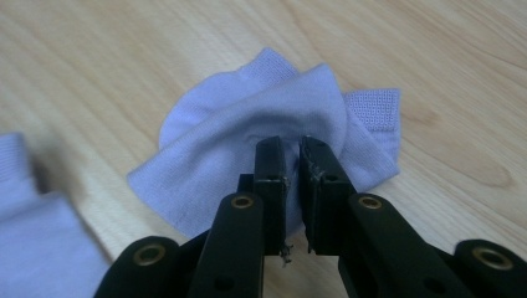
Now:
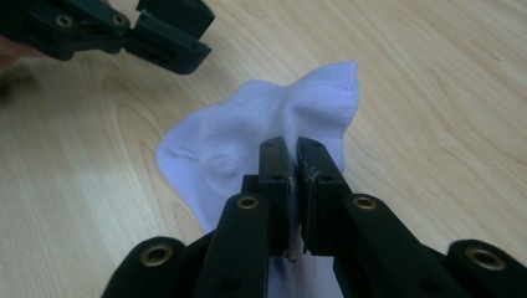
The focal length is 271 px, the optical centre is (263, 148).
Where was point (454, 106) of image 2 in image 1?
[320, 52]
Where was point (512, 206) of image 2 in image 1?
[412, 198]
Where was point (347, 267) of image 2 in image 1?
on the gripper
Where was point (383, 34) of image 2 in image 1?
out of view
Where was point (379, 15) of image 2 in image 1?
out of view
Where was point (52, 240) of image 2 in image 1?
out of view
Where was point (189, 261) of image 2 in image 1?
on the gripper
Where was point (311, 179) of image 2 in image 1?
on the gripper
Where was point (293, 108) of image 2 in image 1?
moved
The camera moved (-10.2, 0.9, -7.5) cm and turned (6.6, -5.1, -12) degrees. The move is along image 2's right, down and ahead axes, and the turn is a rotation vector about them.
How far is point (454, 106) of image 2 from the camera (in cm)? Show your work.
Match in image 1: (320, 52)
Lens distortion: small
With the camera's turn undone = (320, 52) rotated by (-6.6, 5.1, 12) degrees = (359, 100)
Disparity in x = 359 - 454 = -95 px
Pixels from centre = 359 - 263 = 96 px
Depth = (focal length × move right - pixels from centre × move ahead) / disparity = (271 × (-10.2) - 96 × (-7.5)) / (-95) = (-2764.2 - (-720)) / (-95) = -2044.2 / (-95) = 21.5 cm
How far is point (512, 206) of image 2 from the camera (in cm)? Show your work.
Match in image 1: (412, 198)
Lens distortion: small
With the camera's turn undone = (412, 198) rotated by (-6.6, 5.1, 12) degrees = (433, 270)
Disparity in x = 433 - 512 = -79 px
Pixels from centre = 433 - 263 = 170 px
Depth = (focal length × move right - pixels from centre × move ahead) / disparity = (271 × (-10.2) - 170 × (-7.5)) / (-79) = (-2764.2 - (-1275)) / (-79) = -1489.2 / (-79) = 18.9 cm
